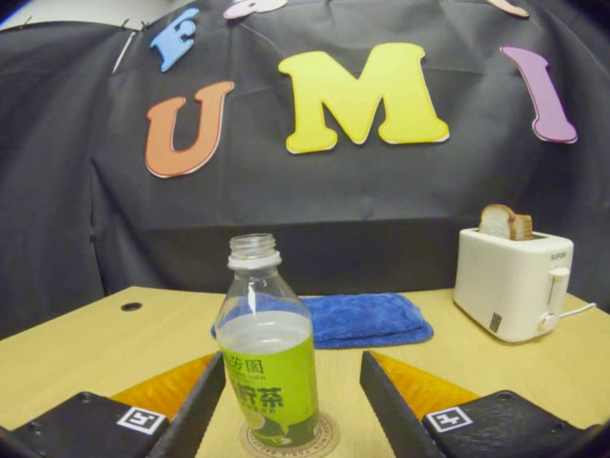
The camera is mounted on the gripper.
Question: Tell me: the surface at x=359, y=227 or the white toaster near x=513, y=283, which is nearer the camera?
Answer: the white toaster near x=513, y=283

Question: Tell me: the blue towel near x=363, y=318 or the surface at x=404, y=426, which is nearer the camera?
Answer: the surface at x=404, y=426

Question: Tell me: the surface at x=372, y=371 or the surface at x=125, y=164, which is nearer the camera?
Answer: the surface at x=372, y=371

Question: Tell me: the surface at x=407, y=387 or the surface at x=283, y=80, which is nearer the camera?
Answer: the surface at x=407, y=387

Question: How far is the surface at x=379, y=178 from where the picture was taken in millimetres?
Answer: 487 mm

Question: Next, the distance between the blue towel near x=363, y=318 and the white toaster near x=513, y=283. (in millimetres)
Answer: 215 mm

